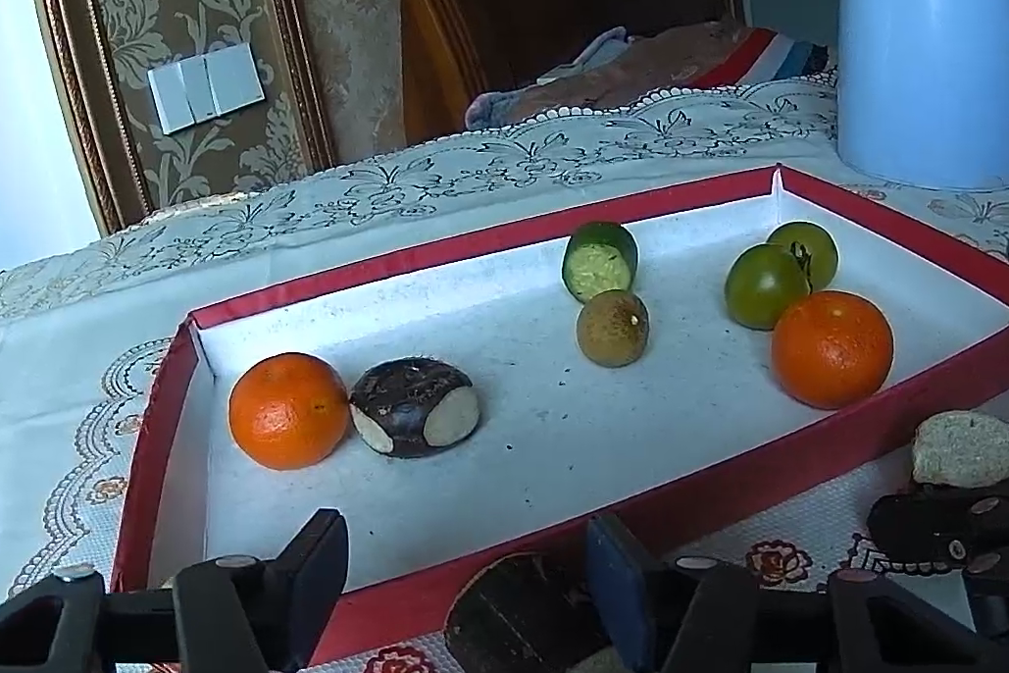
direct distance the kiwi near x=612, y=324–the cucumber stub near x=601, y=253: 5.5 centimetres
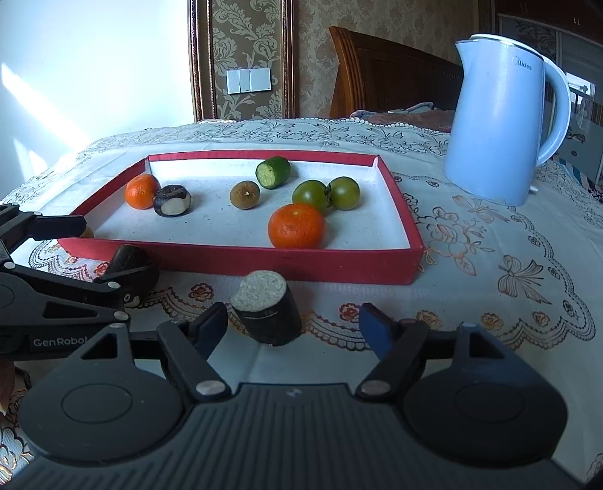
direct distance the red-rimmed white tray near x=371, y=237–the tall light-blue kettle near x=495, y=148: 23.5 centimetres
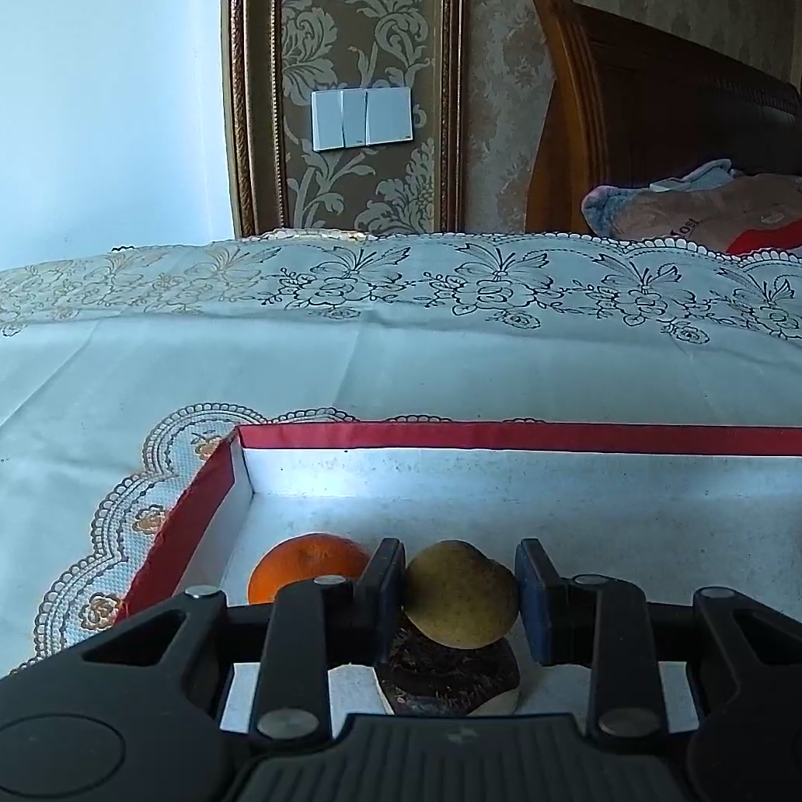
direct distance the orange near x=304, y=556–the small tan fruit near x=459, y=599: 5.8 centimetres
